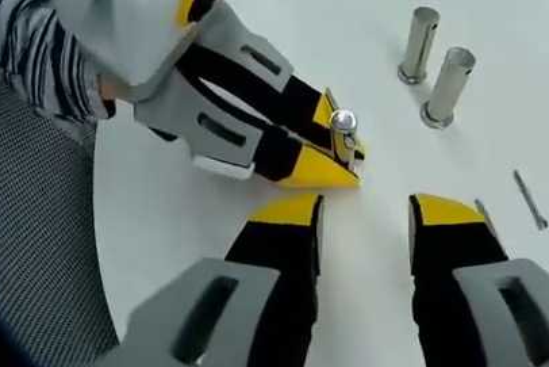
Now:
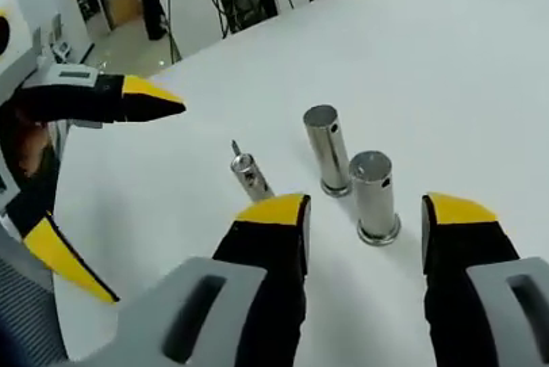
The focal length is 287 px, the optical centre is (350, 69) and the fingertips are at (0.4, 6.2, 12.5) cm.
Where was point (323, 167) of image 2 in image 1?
[408, 57]
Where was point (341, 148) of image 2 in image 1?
[430, 44]
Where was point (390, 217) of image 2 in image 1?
[450, 108]
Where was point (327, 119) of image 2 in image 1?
[432, 18]
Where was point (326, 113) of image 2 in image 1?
[431, 13]
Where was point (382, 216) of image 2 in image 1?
[447, 103]
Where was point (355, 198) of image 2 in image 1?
[434, 80]
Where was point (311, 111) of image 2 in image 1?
[419, 10]
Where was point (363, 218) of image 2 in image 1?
[431, 101]
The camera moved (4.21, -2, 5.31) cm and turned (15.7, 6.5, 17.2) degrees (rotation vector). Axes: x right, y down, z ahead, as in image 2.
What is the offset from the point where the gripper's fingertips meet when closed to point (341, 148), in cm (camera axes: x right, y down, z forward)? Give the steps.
Same point in image 1: (430, 44)
Lens distortion: small
Corrected for the turn = (430, 44) rotated by (-15.7, -6.5, -17.2) degrees = (397, 104)
Parallax in x = 397 - 341 = 56 px
Pixels from centre = 397 - 350 = 47 px
Depth = (focal length * move right - pixels from centre * move ahead) / parallax = (287 * 4.21 - 47 * 5.31) / 56 = (1208.27 - 249.57) / 56 = 958.7 / 56 = 17.1 cm
Right of the camera = (x - centre x) * depth / focal length = (341 - 350) * 17.1 / 287 = -0.5 cm
Down from the camera = (y - centre y) * depth / focal length = (148 - 69) * 17.1 / 287 = 4.7 cm
Offset = (right, down, depth) - fingertips = (-0.5, 4.7, 17.1) - (0.4, 6.2, 12.5) = (-0.9, -1.5, 4.6) cm
Would closing now pinch that exact spot? no
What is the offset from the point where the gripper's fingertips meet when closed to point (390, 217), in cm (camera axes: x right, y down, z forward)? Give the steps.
Same point in image 1: (450, 108)
Lens distortion: too large to triangulate
Estimated depth ≈ 13.8 cm
Right of the camera ≈ 2.1 cm
Down from the camera ≈ 7.9 cm
Offset = (right, down, depth) - fingertips = (2.1, 7.9, 13.8) - (0.4, 6.2, 12.5) = (1.7, 1.7, 1.3) cm
Would closing now pinch that exact spot? maybe
